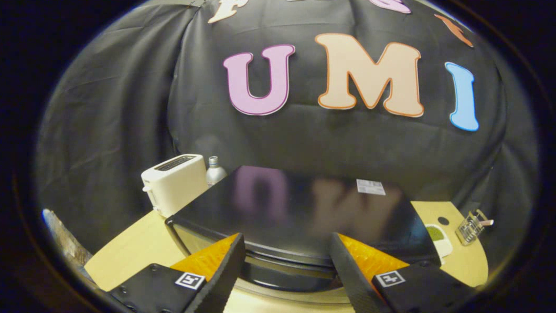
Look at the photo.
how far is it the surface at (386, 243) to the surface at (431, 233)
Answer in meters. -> 0.357 meters
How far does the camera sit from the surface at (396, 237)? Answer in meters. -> 0.129 meters
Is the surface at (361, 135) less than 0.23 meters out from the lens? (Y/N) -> N
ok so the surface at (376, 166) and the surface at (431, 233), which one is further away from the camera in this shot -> the surface at (376, 166)
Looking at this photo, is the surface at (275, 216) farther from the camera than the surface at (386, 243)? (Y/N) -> Y
